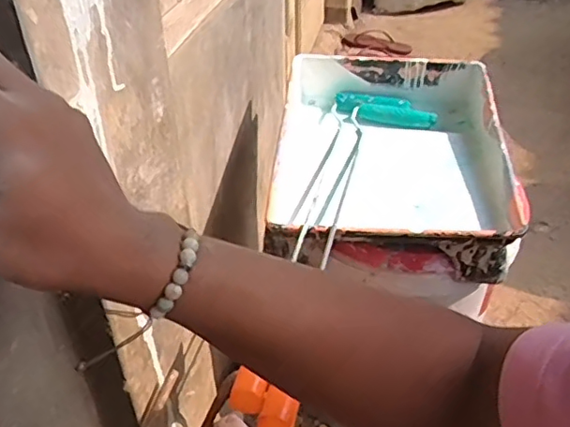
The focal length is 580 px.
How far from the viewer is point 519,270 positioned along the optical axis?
1232 millimetres

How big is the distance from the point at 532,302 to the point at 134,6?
0.99 metres

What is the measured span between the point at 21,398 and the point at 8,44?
23.4cm

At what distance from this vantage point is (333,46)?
7.093 ft

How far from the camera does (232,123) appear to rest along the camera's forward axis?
2.647 feet

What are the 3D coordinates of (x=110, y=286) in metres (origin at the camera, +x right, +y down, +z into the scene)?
(-0.082, 0.034, 0.269)

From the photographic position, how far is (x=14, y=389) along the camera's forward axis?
14.91 inches

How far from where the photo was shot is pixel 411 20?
241.9 centimetres

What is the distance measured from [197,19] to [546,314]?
87.4 centimetres

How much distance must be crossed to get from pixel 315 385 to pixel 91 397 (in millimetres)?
238

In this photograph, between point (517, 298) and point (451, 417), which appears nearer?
point (451, 417)

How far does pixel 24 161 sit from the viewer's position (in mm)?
247

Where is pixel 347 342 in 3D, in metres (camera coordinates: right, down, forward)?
(0.036, 0.074, 0.332)

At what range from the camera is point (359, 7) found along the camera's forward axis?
7.828 ft

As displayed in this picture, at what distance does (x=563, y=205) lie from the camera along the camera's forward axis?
1421 mm

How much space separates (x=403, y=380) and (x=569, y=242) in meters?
1.11

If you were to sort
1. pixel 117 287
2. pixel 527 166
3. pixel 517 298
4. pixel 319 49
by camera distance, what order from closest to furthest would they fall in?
pixel 117 287 < pixel 517 298 < pixel 527 166 < pixel 319 49

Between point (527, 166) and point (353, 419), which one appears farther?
point (527, 166)

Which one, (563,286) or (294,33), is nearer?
(563,286)

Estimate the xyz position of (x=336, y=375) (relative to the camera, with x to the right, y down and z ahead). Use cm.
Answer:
(3.0, 9.4, 33.5)

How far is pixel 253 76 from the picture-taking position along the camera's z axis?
2.934 feet

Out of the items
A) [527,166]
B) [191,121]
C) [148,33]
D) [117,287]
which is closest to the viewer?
[117,287]

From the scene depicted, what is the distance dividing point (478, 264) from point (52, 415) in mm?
467
